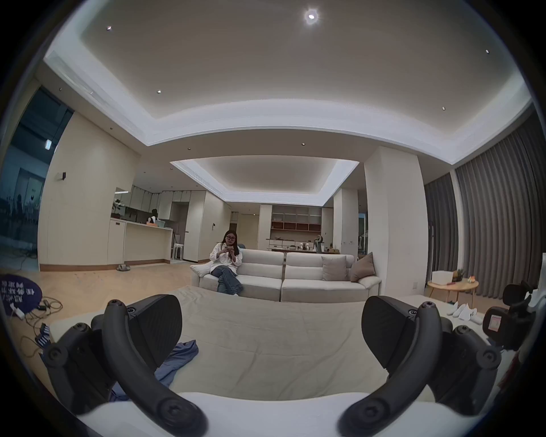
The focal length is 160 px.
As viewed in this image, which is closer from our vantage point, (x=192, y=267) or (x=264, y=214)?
(x=192, y=267)

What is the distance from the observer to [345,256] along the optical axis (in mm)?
2423

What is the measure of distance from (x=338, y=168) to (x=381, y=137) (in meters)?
1.583

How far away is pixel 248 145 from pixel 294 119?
2.737ft

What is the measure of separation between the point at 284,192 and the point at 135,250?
480.0cm

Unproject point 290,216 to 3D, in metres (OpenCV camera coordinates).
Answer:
(0.641, -0.112, 5.976)

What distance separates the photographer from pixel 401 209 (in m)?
1.746

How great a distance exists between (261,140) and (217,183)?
3.275 metres

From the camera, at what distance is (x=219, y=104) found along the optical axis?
6.167ft

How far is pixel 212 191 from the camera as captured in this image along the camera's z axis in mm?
5053

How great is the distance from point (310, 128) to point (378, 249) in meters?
1.914

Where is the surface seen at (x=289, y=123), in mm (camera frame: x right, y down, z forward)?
(217, -1294, 1931)

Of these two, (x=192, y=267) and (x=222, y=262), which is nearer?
(x=192, y=267)

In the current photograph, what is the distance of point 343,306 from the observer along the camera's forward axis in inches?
37.73

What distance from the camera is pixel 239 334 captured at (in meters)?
0.582

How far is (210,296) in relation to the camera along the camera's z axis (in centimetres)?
101.2

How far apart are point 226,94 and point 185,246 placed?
14.887ft

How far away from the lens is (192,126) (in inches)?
82.38

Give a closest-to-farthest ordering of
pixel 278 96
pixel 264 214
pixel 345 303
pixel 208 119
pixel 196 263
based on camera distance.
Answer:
pixel 345 303, pixel 278 96, pixel 208 119, pixel 196 263, pixel 264 214

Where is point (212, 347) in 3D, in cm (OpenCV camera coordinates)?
(-22.4, 47.6, 44.7)

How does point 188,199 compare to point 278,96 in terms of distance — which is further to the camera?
point 188,199

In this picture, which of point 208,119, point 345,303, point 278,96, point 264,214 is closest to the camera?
point 345,303

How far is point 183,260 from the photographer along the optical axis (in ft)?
15.389
